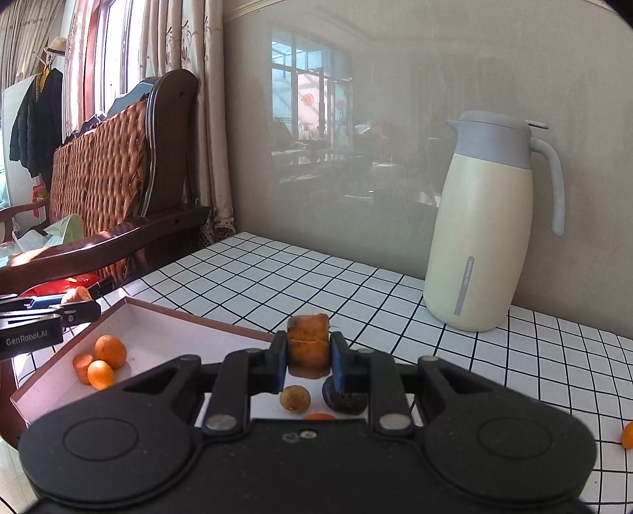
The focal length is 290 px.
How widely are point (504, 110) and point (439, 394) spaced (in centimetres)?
44.6

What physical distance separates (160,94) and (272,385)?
649mm

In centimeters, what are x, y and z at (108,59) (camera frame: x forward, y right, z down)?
(117.4, -126.8, -131.9)

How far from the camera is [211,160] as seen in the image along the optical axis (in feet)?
2.064

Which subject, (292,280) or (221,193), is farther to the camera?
(221,193)

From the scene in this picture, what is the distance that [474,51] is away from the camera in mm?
302

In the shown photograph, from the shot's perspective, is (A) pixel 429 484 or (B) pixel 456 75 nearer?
(A) pixel 429 484

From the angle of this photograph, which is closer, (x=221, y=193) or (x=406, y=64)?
(x=406, y=64)

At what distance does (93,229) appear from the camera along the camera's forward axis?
2.359ft

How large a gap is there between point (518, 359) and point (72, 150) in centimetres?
166.2

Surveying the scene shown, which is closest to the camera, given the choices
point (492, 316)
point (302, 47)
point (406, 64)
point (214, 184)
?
point (492, 316)

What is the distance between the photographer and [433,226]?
454mm

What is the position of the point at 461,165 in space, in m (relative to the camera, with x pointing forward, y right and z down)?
(0.296, 0.176, -0.119)

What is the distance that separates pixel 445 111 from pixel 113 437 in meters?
0.497

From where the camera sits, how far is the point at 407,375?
0.085 meters

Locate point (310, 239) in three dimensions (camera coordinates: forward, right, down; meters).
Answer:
(0.612, 0.002, -0.060)

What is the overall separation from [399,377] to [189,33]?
795 mm

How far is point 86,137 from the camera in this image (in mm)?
815

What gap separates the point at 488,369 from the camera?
0.280 meters

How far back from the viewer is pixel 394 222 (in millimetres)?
494

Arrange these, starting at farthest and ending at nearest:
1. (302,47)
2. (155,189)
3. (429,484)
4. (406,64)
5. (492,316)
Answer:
(155,189), (302,47), (406,64), (492,316), (429,484)

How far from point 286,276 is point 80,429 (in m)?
0.438

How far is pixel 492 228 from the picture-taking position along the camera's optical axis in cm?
28.3
